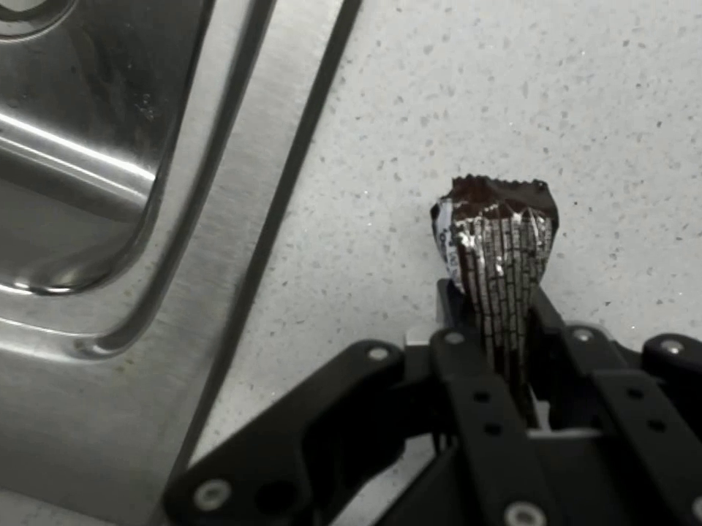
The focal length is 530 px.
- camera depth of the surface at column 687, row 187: 0.199 meters
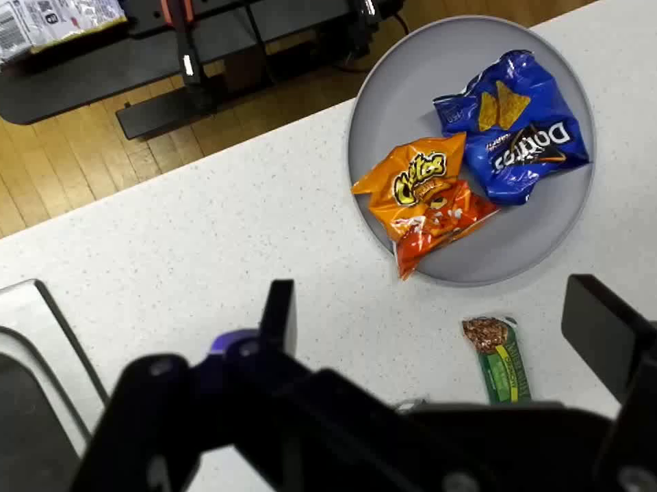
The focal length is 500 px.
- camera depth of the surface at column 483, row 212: 0.473 meters
